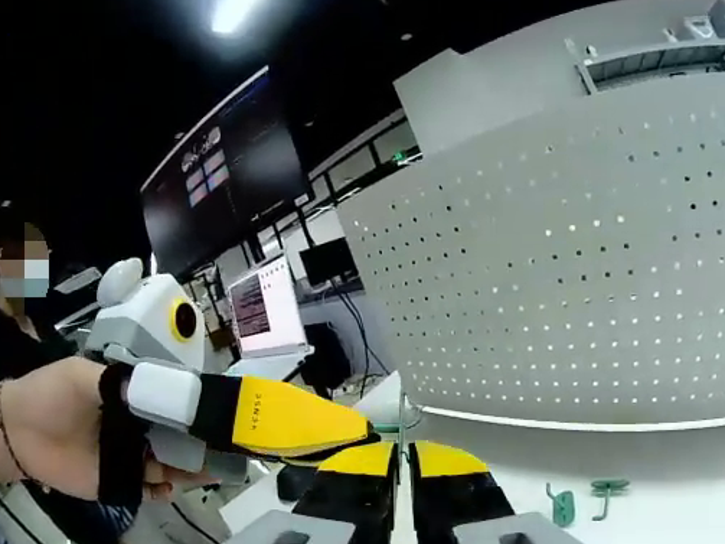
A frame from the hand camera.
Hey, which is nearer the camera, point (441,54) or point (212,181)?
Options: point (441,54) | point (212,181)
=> point (212,181)
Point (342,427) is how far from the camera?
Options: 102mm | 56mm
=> 102mm
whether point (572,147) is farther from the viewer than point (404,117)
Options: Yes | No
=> No
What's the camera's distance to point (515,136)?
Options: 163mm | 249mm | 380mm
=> 249mm
